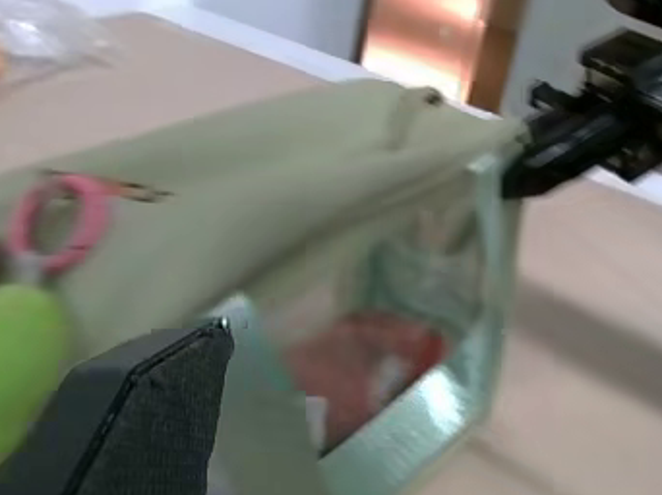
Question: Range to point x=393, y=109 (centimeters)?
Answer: 30.5 cm.

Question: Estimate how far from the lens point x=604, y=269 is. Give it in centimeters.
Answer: 53.1 cm.

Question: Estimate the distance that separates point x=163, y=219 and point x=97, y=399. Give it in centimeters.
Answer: 13.4 cm.

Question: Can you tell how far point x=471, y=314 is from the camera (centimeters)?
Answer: 31.5 cm.

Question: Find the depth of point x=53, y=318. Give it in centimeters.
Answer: 18.7 cm.

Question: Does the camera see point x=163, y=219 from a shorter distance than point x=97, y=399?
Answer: No.

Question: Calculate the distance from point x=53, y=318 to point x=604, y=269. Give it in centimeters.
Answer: 43.1 cm.

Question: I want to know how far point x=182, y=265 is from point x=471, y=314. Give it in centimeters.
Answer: 15.4 cm.

